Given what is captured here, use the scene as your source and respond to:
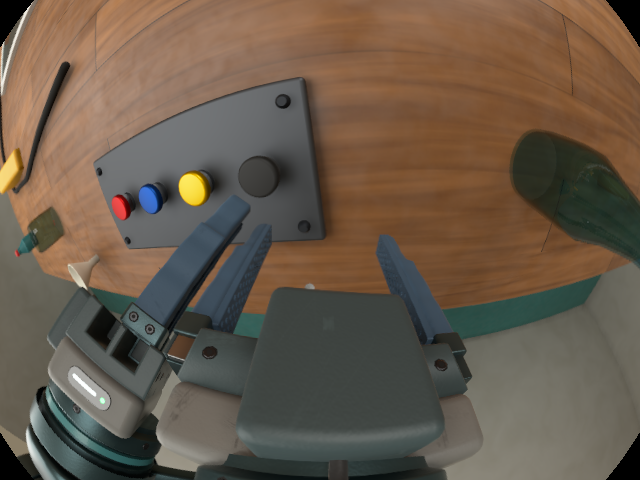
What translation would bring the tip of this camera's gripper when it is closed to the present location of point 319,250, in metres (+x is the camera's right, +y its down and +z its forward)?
(-0.005, 0.015, 0.148)

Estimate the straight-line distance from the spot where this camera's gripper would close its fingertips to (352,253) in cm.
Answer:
15.2

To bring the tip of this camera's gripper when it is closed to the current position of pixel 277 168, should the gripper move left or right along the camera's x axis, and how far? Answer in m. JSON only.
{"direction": "left", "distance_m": 0.048}

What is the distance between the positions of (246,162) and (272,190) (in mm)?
41

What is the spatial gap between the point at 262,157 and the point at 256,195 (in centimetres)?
4.2

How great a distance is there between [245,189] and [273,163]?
0.042m

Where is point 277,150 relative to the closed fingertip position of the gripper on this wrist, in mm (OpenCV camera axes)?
(-51, -98, 63)

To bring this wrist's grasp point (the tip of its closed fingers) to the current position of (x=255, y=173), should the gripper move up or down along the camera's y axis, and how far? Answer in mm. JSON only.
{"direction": "up", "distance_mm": 68}

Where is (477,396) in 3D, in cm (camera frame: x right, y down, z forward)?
(126.6, 125.8, 118.0)

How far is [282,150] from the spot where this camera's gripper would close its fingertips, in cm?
12.4

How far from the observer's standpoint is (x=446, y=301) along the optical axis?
0.350 m

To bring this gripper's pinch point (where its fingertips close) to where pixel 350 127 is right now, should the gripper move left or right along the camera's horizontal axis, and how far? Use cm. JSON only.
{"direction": "right", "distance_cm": 2.9}

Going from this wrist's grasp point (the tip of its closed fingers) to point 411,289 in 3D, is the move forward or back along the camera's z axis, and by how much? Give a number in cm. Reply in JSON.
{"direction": "back", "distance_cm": 6.3}

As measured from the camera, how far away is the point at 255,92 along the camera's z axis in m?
0.196

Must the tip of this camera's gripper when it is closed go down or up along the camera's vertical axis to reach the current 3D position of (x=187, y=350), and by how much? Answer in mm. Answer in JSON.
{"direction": "down", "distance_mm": 37}

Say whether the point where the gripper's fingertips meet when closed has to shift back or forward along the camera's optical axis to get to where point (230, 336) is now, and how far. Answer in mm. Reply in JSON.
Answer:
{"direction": "back", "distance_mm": 110}

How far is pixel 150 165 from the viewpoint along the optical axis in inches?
9.83

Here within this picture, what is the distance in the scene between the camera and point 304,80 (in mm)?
190

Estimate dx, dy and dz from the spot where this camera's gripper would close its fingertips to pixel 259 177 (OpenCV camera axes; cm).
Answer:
(-6.7, -6.4, 5.3)

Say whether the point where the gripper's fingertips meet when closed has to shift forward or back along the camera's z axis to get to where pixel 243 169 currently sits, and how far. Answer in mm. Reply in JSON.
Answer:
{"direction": "forward", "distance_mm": 49}
